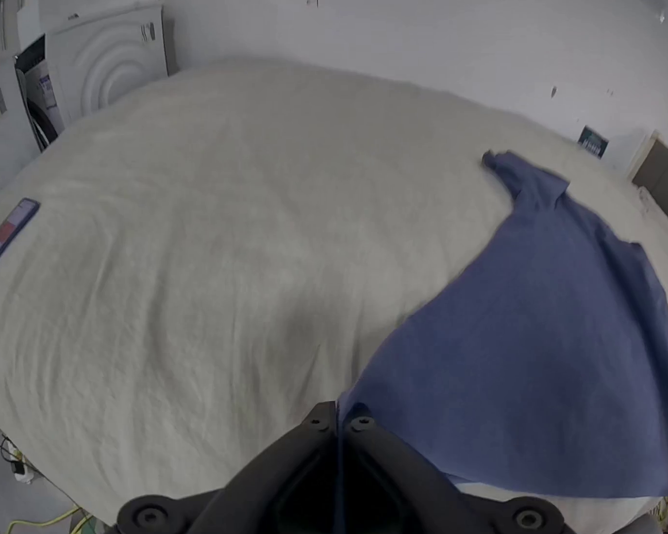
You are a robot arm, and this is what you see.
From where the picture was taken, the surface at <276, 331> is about 190 millimetres away.
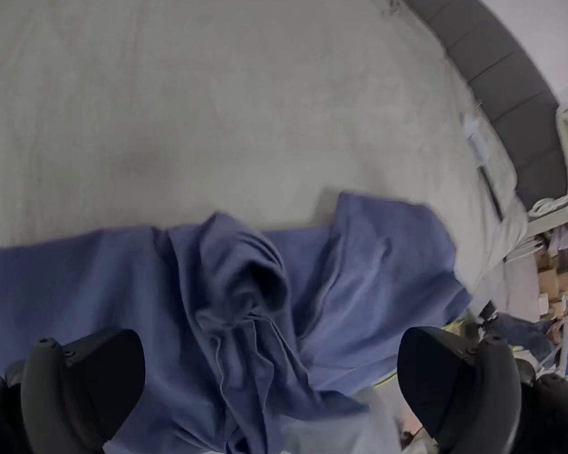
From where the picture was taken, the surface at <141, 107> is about 167 millimetres away.
